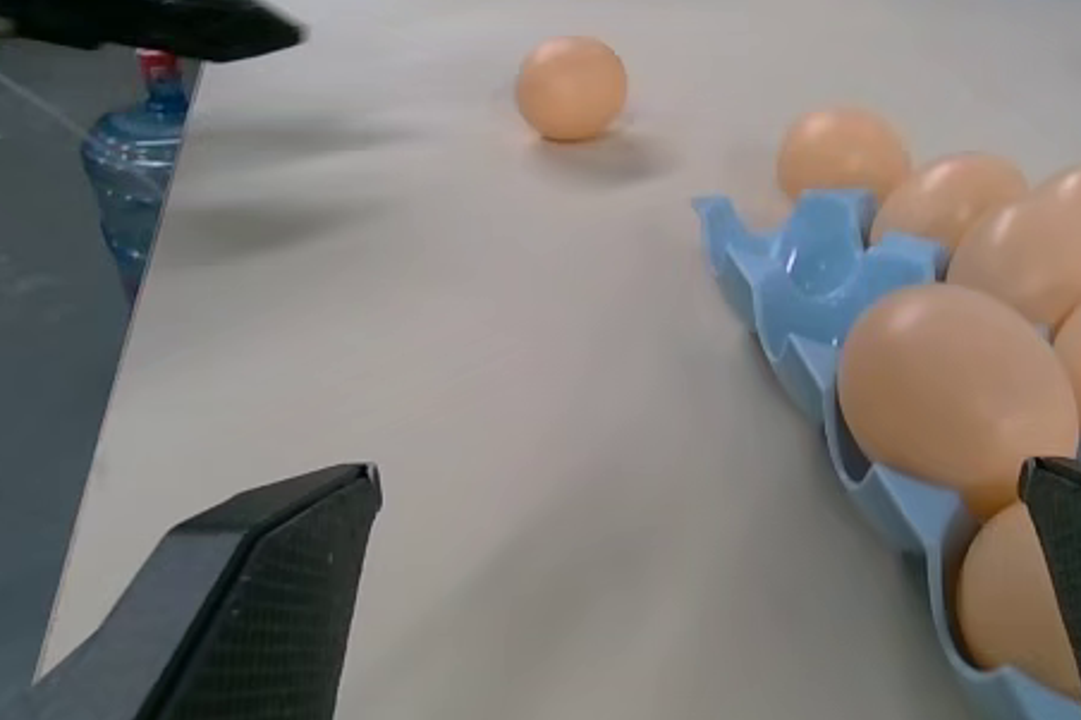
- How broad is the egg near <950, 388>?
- approx. 4.9 centimeters
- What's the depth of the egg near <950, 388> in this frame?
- approx. 18.3 centimeters
